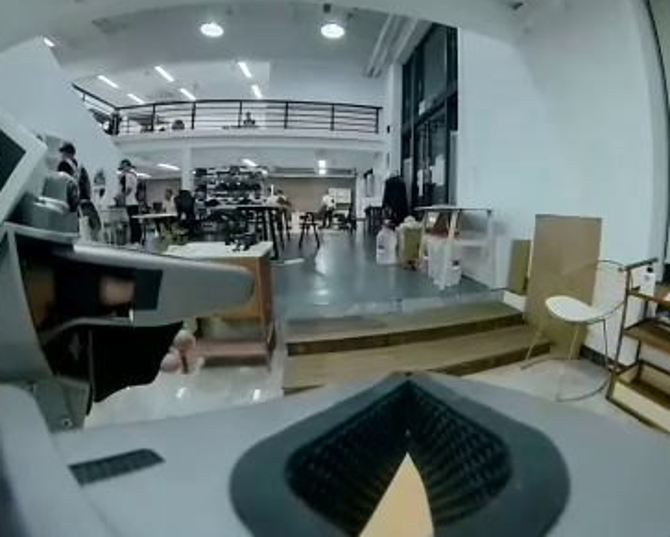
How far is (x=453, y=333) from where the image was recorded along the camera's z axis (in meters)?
1.891

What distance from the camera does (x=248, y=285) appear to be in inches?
6.81

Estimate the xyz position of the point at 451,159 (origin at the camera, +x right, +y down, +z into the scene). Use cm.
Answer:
(180.6, -173.4, 390.9)

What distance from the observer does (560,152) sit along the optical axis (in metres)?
1.511

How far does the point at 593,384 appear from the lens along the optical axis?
119.0 centimetres

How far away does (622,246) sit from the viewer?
110.2 centimetres

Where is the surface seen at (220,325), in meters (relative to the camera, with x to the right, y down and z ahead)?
(-0.835, 0.419, 2.052)

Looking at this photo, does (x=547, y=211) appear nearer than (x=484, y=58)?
Yes

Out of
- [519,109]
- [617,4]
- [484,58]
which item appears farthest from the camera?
[484,58]

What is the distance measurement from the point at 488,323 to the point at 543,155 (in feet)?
4.778

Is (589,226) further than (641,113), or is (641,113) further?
(589,226)

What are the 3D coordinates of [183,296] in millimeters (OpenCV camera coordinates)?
(-78, 15, 142)

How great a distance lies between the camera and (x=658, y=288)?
80.7 cm

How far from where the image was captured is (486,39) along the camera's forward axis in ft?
7.101

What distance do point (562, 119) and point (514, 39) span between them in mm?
1051

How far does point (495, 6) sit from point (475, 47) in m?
0.981

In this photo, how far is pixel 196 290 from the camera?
0.147 m

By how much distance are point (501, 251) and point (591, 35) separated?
6.451ft

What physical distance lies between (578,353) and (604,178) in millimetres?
1259

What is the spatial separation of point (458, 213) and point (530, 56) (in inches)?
63.87

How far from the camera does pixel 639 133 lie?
33.63 inches

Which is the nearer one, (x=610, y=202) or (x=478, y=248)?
(x=610, y=202)

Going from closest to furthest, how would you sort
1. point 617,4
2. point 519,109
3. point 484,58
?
point 617,4 → point 519,109 → point 484,58
